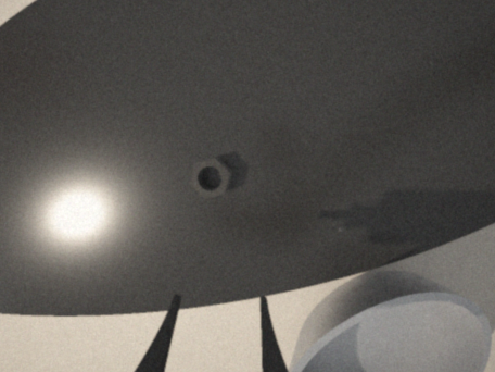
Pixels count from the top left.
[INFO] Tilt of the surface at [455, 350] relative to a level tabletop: 79°
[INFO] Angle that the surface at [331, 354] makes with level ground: 0°
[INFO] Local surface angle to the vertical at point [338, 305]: 10°
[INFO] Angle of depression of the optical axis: 80°
